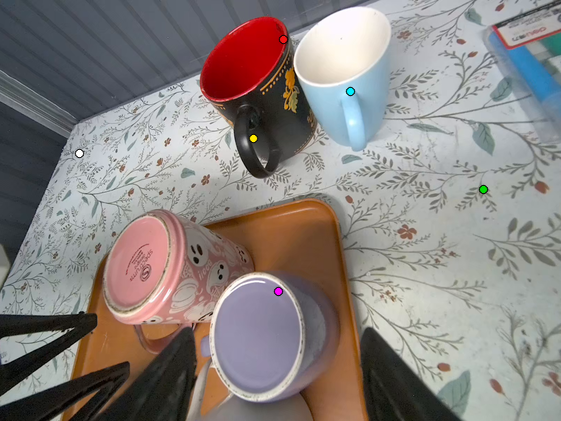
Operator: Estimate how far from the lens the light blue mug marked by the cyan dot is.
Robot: Looking through the camera, the light blue mug marked by the cyan dot is about 19.1 cm away.
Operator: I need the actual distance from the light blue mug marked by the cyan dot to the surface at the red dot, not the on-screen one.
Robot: The distance of the light blue mug marked by the cyan dot from the surface at the red dot is about 9.8 cm.
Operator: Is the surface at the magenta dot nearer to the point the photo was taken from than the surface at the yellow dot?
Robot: Yes.
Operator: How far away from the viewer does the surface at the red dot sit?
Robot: Seen from the camera, the surface at the red dot lies at a depth of 23.3 cm.
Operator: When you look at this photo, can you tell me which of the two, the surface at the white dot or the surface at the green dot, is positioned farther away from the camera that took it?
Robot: Between the surface at the white dot and the surface at the green dot, the greater distance from the camera belongs to the surface at the white dot.
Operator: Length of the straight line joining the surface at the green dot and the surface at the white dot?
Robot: The surface at the green dot and the surface at the white dot sit about 76.2 cm from each other.
